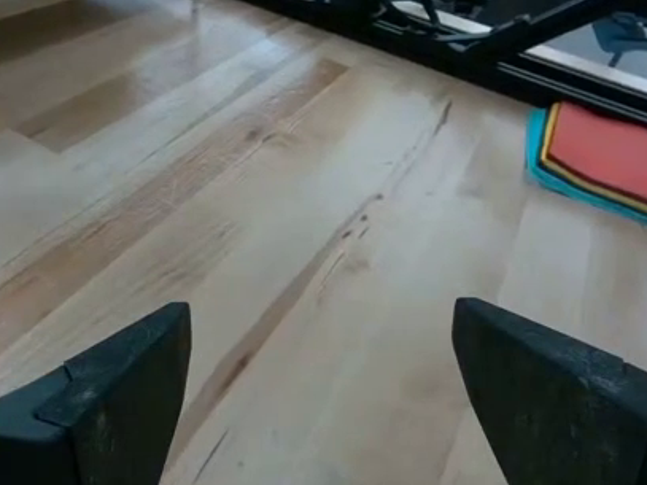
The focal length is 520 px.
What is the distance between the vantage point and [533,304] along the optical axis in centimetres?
29.8

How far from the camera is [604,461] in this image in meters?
0.07

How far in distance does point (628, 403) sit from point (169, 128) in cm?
33.1

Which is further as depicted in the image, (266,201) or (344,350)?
(266,201)

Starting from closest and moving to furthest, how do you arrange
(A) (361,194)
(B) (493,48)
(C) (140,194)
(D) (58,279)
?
(D) (58,279), (C) (140,194), (A) (361,194), (B) (493,48)

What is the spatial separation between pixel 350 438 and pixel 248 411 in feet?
0.14

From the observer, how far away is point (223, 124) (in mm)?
364

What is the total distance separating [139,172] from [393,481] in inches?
8.65

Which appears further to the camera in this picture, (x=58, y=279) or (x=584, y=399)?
(x=58, y=279)

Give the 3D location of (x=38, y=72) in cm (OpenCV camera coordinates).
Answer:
(-21.5, -12.9, 36.5)

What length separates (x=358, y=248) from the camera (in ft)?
0.98

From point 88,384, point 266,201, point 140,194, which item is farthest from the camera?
point 266,201

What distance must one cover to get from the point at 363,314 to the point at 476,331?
16.8cm

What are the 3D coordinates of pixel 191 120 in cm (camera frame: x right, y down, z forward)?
(-9.5, -8.8, 36.1)

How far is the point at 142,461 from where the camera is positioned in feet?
0.25

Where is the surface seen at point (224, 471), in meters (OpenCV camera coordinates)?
(-0.038, 0.086, 0.192)

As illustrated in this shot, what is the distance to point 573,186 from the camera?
1.268ft

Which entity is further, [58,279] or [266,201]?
[266,201]

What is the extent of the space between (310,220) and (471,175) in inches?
5.55

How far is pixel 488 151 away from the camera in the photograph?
1.361 feet

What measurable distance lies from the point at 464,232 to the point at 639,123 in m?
0.24

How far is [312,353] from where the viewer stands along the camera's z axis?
0.788ft

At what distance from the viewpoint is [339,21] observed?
0.52 metres
